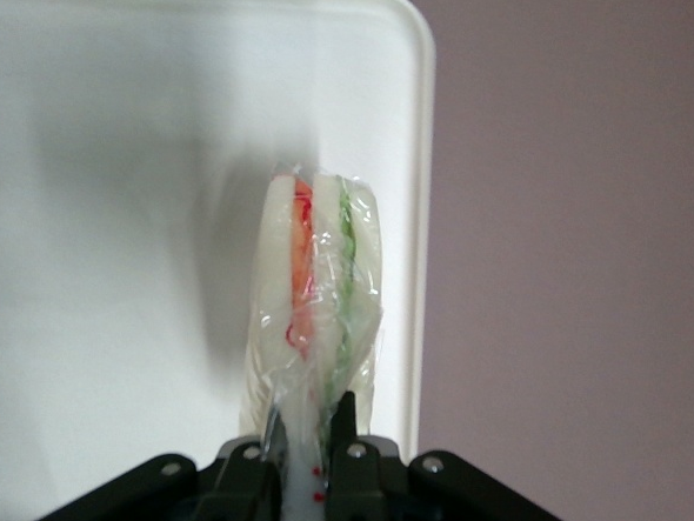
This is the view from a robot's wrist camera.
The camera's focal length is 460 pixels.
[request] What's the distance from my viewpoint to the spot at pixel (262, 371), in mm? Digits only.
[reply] 146
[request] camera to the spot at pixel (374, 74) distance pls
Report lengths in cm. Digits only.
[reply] 25.9
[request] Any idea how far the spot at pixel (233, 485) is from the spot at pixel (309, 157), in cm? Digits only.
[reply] 19.8
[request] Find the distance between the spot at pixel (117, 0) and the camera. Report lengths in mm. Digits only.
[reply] 230
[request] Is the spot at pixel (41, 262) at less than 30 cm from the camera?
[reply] Yes
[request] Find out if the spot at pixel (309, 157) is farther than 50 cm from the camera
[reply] No
